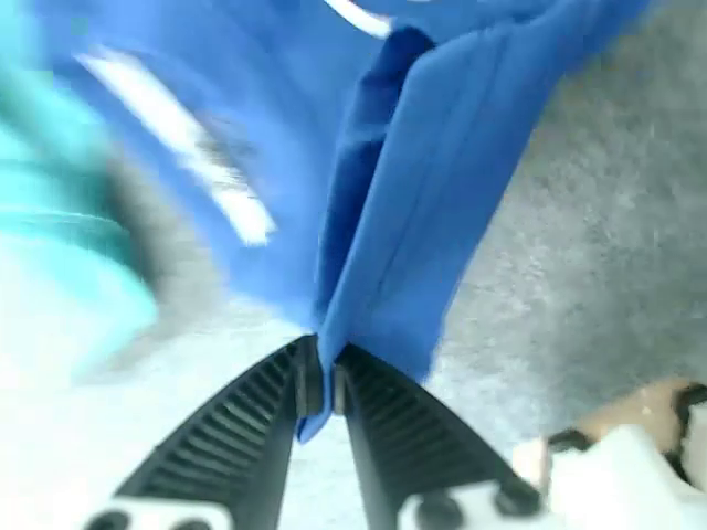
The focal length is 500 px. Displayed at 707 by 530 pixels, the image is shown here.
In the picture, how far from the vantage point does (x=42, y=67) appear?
18.9 centimetres

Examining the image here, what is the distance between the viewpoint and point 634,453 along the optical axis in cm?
19.4

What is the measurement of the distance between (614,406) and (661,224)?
0.077 metres

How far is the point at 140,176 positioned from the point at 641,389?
0.228 m

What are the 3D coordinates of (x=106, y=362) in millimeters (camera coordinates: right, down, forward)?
(-123, 49, 252)

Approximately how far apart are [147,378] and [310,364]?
161mm

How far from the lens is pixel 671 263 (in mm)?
189

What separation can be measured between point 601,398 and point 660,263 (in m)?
0.060

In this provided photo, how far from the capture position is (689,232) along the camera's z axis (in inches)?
7.28

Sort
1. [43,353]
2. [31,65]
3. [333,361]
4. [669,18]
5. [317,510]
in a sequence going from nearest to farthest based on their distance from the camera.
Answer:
[333,361] < [669,18] < [31,65] < [43,353] < [317,510]

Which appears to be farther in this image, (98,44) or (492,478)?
(98,44)

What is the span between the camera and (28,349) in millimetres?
221

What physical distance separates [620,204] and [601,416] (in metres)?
0.089

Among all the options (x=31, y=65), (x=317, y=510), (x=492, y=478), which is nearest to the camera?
(x=492, y=478)

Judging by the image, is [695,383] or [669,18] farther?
[695,383]

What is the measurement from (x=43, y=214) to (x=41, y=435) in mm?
151

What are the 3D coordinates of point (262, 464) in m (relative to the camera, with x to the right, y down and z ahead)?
(-0.016, 0.035, 0.088)

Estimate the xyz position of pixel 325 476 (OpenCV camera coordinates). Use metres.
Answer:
(-0.013, 0.104, 0.245)

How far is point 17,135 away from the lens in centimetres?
19.1

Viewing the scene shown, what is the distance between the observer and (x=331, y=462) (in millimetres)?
242

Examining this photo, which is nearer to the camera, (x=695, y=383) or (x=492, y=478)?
(x=492, y=478)

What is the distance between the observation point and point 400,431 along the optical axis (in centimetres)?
9.7

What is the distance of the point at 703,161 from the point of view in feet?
0.582
